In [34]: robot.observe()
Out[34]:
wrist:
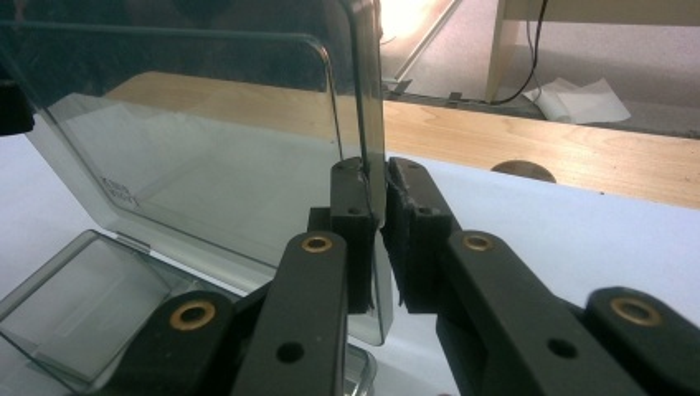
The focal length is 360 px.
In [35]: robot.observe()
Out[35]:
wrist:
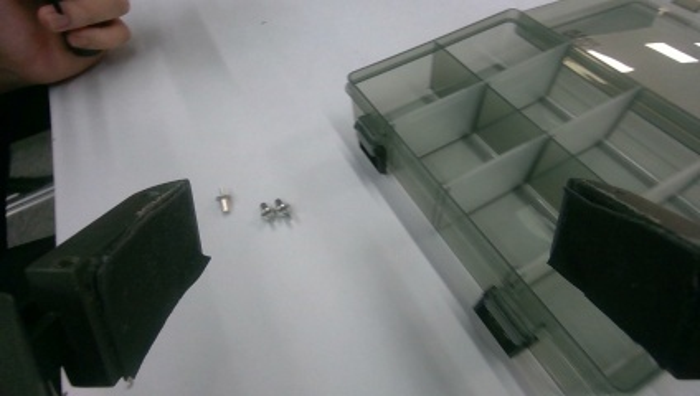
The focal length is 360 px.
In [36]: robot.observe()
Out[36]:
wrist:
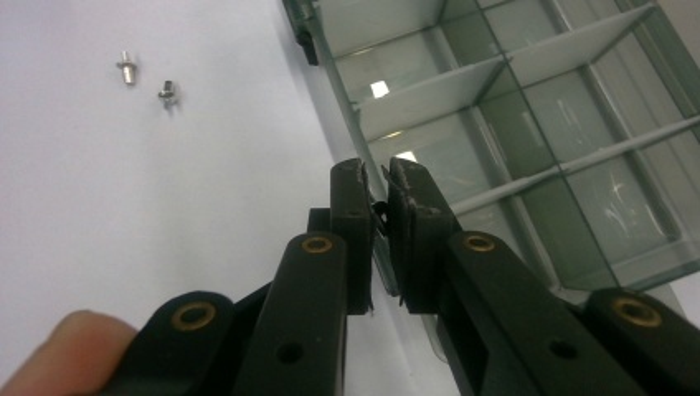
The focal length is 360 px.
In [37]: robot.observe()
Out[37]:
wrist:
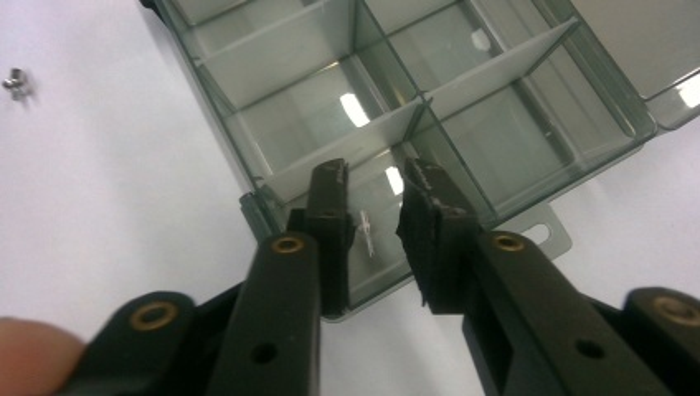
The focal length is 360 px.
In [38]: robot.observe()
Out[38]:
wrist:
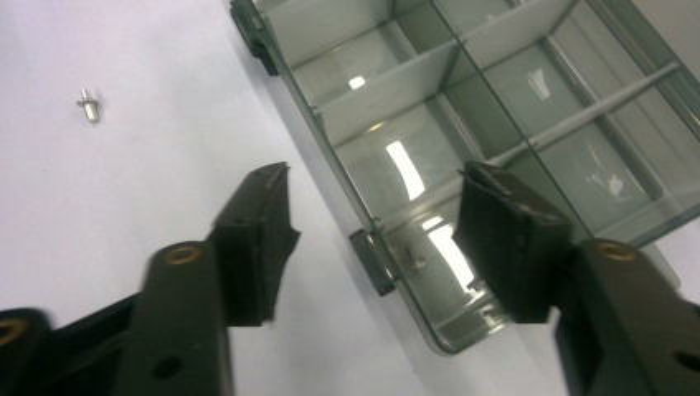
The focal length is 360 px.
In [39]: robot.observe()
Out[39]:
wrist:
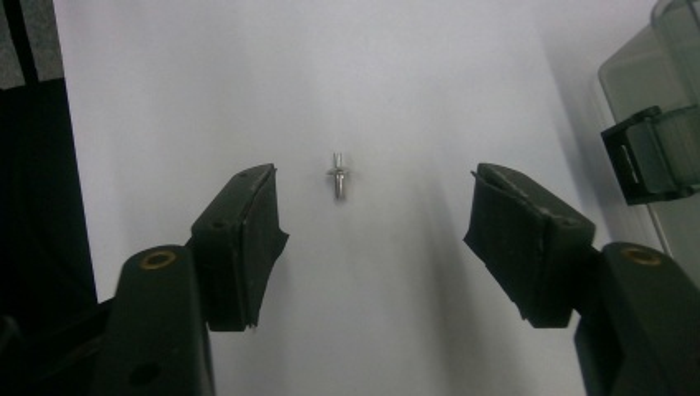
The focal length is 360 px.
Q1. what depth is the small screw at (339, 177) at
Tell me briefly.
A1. Around 13.1 cm.

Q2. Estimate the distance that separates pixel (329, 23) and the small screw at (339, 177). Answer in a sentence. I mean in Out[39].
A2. They're about 6.3 cm apart.

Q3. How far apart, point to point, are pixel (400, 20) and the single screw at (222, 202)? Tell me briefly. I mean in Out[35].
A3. 22.4 cm

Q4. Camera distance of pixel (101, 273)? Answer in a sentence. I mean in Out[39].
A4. Pixel (101, 273) sits about 14.2 cm away.

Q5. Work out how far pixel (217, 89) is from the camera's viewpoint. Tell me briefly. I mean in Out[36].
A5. Depth: 18.8 cm.

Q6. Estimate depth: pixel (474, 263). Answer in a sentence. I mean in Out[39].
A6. That's 12.8 cm.

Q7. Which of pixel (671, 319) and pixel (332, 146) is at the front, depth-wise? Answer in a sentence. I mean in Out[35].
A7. Pretty sure it's pixel (671, 319).

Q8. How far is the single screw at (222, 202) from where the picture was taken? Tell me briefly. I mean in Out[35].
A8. Looks like 22.2 cm.

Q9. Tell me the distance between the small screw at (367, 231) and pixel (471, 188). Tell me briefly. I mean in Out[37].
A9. Best guess: 5.4 cm.

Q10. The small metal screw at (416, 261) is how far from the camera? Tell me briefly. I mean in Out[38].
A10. Around 16.4 cm.

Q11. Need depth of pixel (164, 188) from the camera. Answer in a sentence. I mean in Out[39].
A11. I'd say 14.3 cm.

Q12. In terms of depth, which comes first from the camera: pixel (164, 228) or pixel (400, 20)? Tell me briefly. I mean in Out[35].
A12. pixel (164, 228)

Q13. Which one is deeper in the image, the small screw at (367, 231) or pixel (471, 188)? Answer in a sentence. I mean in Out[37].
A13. It's the small screw at (367, 231).

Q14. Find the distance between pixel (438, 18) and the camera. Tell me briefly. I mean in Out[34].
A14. About 225.6 cm from the camera.

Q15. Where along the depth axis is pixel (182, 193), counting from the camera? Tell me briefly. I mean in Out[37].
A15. Close to 16.0 cm.

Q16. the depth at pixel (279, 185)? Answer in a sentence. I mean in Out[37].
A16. The depth is 12.7 cm.

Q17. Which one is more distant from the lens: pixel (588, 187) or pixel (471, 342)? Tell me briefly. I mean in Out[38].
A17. Probably pixel (588, 187).

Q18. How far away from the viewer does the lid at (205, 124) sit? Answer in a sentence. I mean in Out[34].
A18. It's 14.0 cm away.

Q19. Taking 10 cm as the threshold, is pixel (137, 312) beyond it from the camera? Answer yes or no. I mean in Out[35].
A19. No.

